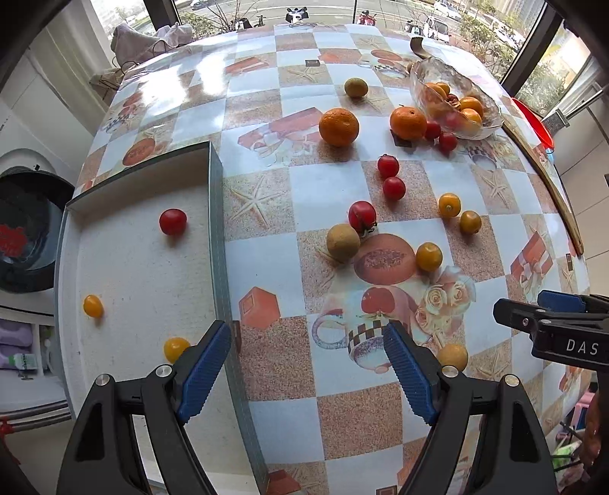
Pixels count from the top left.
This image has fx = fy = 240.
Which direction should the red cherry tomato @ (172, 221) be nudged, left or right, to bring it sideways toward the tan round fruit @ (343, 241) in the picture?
right
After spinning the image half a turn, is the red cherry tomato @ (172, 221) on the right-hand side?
yes
